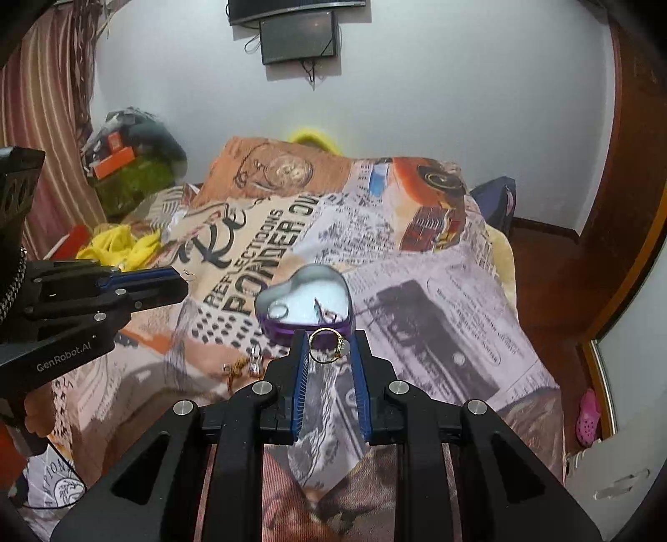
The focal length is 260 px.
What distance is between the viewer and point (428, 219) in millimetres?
441

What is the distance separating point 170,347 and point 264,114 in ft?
4.747

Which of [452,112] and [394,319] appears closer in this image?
[394,319]

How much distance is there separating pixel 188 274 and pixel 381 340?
10.53 inches

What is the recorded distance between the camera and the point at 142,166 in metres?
1.222

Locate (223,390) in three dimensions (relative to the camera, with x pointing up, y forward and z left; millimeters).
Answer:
(-106, 209, 94)

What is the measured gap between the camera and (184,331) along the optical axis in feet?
0.824

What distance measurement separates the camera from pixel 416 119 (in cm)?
114.1

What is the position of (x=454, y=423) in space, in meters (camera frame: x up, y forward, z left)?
(-0.045, 0.062, -0.040)

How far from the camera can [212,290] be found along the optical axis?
0.310 m

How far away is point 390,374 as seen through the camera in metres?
0.089

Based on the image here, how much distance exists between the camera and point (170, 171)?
59.10 inches

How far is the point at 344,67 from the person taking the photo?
1.011 meters

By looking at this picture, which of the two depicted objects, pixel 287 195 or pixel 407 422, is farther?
pixel 287 195

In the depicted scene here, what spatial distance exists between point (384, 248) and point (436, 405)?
0.327 m

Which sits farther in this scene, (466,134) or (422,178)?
(466,134)

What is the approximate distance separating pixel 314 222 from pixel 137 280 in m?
0.307

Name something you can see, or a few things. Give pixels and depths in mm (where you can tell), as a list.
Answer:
- purple heart-shaped tin (306, 329)
- dark screen (298, 35)
- printed newspaper-pattern blanket (438, 292): 281 mm
- pale stone (342, 347)
